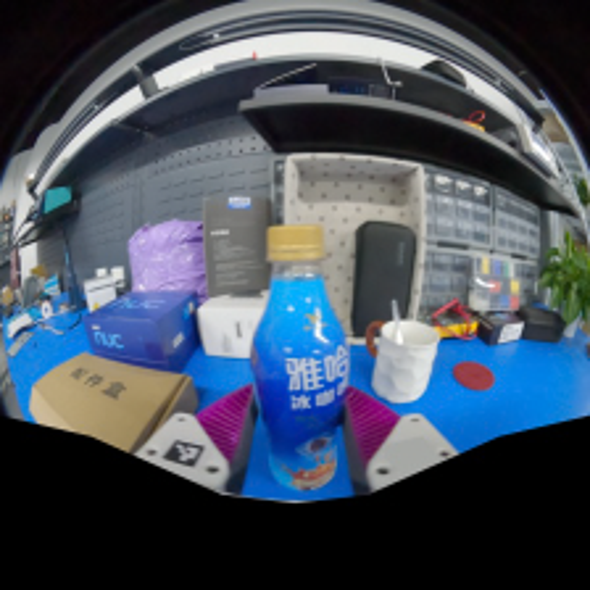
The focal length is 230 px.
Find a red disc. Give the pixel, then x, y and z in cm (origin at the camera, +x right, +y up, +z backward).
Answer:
[472,375], at (30.2, -14.0, -28.5)

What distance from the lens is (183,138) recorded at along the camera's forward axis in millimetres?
582

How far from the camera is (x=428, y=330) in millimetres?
281

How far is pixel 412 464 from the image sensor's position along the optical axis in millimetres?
57

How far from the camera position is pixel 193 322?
1.344ft

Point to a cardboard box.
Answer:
(106, 401)

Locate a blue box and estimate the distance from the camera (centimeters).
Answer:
[140,327], 27.9 centimeters

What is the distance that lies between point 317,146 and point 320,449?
651 mm

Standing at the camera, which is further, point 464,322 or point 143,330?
point 464,322

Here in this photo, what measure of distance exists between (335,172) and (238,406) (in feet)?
1.412

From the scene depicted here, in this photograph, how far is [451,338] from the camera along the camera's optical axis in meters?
0.419

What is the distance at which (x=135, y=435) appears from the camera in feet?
0.432

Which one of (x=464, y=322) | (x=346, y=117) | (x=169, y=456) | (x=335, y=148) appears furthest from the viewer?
(x=335, y=148)

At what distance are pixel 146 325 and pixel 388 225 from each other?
42.1 centimetres

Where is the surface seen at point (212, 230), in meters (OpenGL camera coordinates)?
(-0.161, 0.120, -0.407)

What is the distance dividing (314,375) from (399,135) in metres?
0.522

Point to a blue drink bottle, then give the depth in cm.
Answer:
(301,370), 11.0 cm

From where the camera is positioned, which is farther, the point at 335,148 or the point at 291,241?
the point at 335,148

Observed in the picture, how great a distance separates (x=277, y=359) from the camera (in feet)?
0.366

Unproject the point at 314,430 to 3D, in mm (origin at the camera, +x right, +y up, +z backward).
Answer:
(11, -84, -123)

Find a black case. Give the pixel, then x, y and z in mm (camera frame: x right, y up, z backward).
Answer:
[385, 272], at (158, 37, -386)

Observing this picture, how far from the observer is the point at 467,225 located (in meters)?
0.423

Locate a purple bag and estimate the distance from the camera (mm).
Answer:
(169,259), 435 mm
